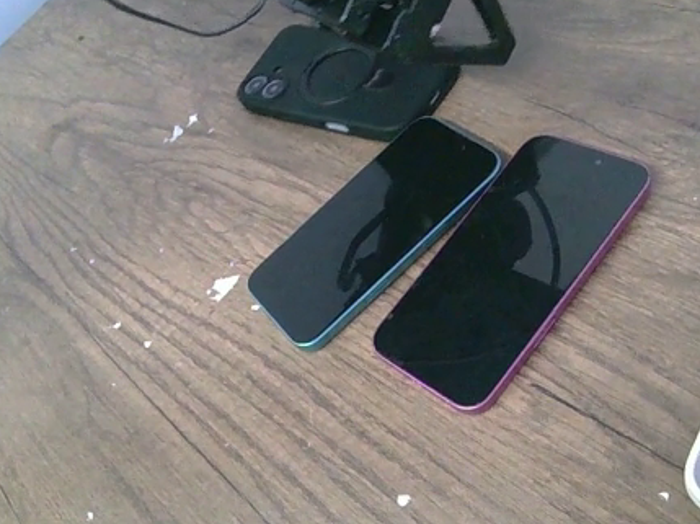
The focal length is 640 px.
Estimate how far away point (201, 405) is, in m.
0.345
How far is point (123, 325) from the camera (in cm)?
39.6
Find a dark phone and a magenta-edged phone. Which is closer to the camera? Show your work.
Dark phone: at (426, 178), depth ~ 34.9 cm
Magenta-edged phone: at (465, 327), depth ~ 29.9 cm
Comparison: 29.9 < 34.9
Answer: magenta-edged phone
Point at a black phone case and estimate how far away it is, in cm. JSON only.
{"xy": [317, 80], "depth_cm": 42.0}
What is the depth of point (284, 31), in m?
0.458
